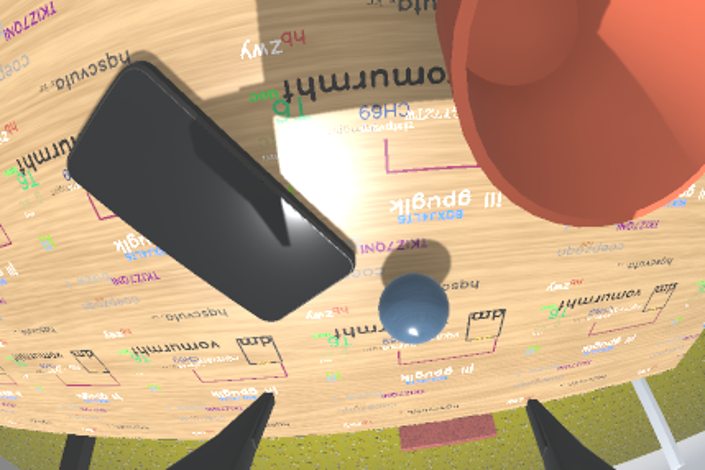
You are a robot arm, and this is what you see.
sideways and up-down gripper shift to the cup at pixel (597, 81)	right by 7 centimeters; up by 13 centimeters
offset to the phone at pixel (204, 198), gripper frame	left by 9 centimeters; up by 8 centimeters; forward by 3 centimeters
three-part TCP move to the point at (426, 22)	right by 1 centimeter; up by 15 centimeters; forward by 3 centimeters
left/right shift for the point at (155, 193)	left by 11 centimeters
